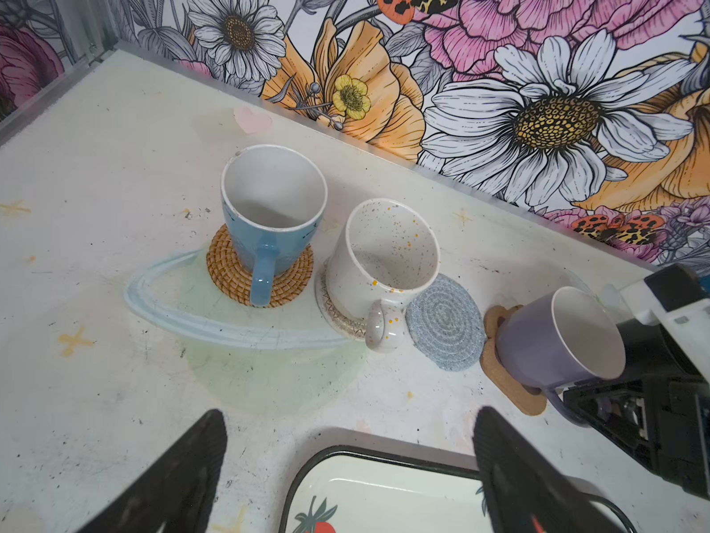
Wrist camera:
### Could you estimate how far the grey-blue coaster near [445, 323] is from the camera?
0.357 meters

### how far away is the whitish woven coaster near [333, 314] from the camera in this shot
0.314 meters

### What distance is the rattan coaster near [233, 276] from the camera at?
0.297 meters

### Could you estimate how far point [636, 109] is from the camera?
0.389 meters

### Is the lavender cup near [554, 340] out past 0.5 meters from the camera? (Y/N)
N

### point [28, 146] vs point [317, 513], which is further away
point [28, 146]

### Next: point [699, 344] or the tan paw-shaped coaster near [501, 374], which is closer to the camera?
point [699, 344]

